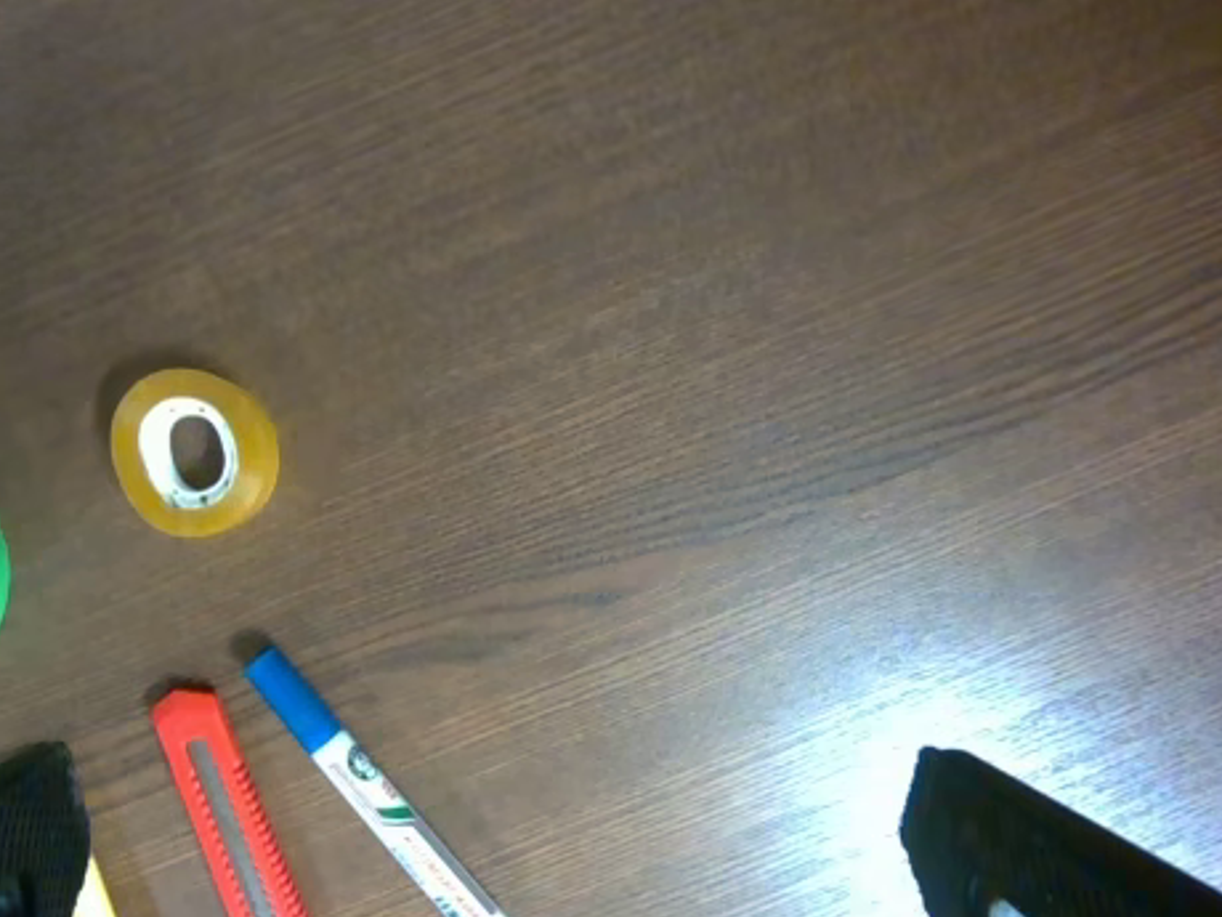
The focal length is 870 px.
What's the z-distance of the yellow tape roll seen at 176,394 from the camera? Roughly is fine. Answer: roughly 0.29 meters
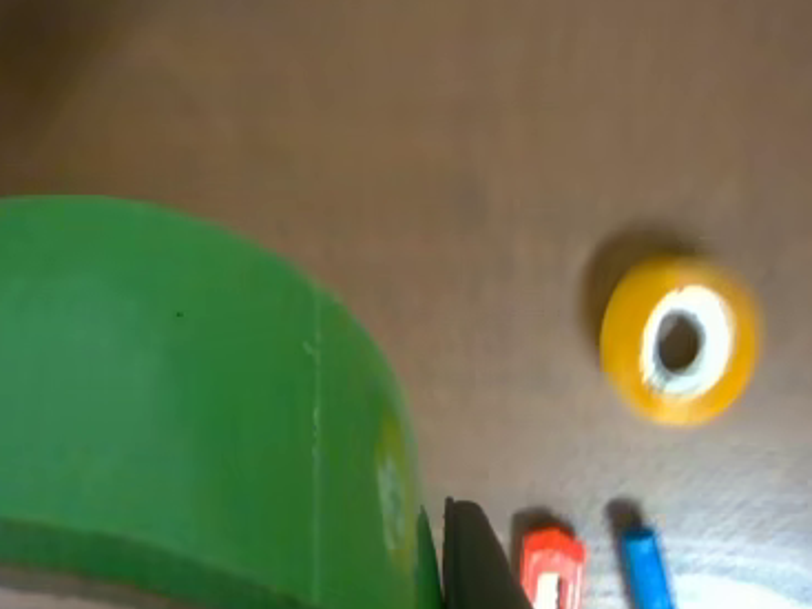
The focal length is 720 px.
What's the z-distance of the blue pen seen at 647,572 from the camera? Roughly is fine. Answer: roughly 0.27 meters
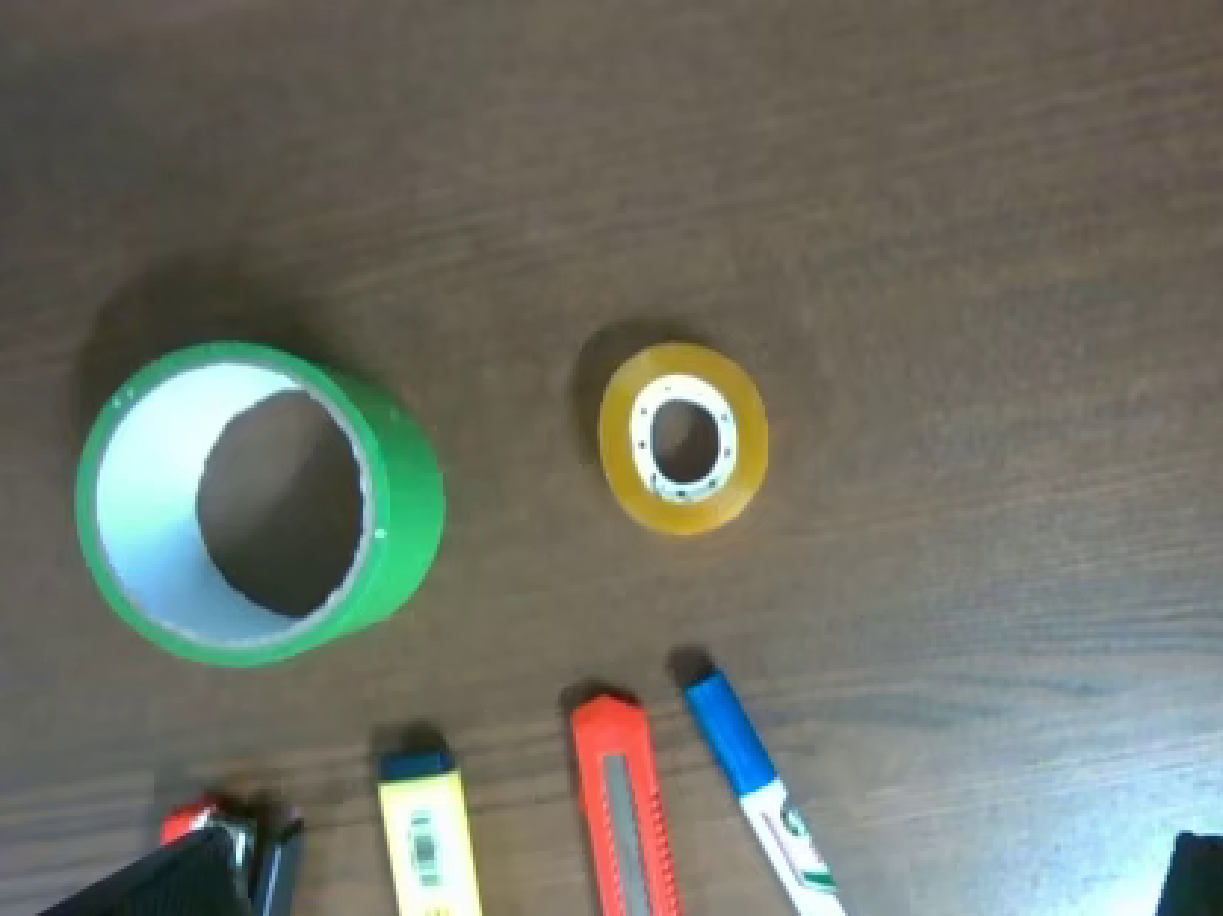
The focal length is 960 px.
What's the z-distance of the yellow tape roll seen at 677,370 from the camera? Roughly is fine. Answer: roughly 0.29 meters
